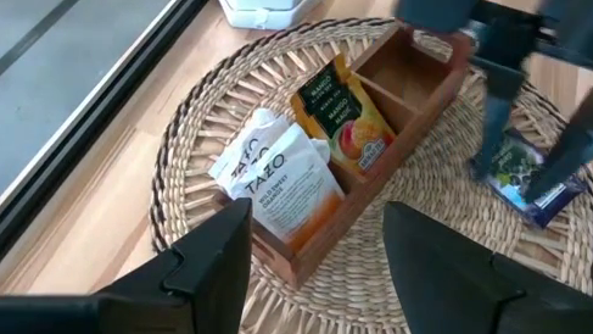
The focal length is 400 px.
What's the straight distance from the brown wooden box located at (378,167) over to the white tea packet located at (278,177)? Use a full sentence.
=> The real-world distance between the brown wooden box located at (378,167) and the white tea packet located at (278,177) is approximately 8.3 cm.
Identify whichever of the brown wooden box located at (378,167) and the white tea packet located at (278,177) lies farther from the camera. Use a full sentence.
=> Comparing the brown wooden box located at (378,167) with the white tea packet located at (278,177), the object at greater depth is the brown wooden box.
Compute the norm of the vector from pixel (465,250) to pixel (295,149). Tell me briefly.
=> Pixel (465,250) and pixel (295,149) are 19.3 cm apart.
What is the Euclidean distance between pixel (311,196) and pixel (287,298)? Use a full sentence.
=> The real-world distance between pixel (311,196) and pixel (287,298) is approximately 8.0 cm.
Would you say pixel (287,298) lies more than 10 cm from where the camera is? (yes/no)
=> Yes.
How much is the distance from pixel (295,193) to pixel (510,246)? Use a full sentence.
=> The actual distance between pixel (295,193) and pixel (510,246) is close to 17.5 cm.
